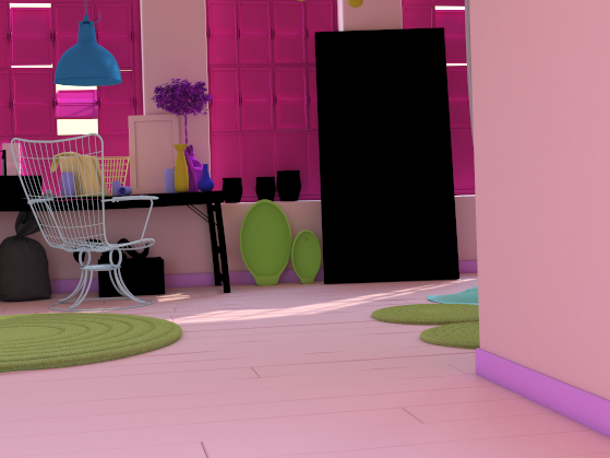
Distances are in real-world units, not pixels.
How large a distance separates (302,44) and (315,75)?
12.2 inches

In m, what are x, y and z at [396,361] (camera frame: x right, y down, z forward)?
(0.42, 0.61, 4.51)

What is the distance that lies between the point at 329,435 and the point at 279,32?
6009 mm

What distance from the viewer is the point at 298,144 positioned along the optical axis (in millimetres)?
8740

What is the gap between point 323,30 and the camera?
8744mm

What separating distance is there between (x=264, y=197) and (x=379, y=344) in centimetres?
369

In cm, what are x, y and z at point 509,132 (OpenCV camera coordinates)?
(79, -37, 373)

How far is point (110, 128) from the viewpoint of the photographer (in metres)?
8.36

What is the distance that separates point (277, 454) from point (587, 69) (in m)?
1.56

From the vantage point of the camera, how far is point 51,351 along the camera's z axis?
186 inches

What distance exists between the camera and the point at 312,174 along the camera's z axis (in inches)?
345

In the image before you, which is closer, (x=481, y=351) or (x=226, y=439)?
(x=226, y=439)

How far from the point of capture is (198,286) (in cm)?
830

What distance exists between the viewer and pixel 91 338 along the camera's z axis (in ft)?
16.7

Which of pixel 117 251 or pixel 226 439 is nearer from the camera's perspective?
pixel 226 439

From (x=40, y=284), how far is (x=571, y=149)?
5304mm

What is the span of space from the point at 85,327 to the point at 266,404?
2.28m

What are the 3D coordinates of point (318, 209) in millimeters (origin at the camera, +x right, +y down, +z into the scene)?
(115, -175, 8567)

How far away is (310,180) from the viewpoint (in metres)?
8.76

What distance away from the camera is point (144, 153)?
8.17 meters

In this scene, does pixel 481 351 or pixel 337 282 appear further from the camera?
pixel 337 282

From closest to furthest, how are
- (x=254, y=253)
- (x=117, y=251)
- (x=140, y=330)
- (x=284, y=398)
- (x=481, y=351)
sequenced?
(x=284, y=398)
(x=481, y=351)
(x=140, y=330)
(x=117, y=251)
(x=254, y=253)

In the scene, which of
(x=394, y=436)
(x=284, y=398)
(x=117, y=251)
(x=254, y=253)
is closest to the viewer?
(x=394, y=436)
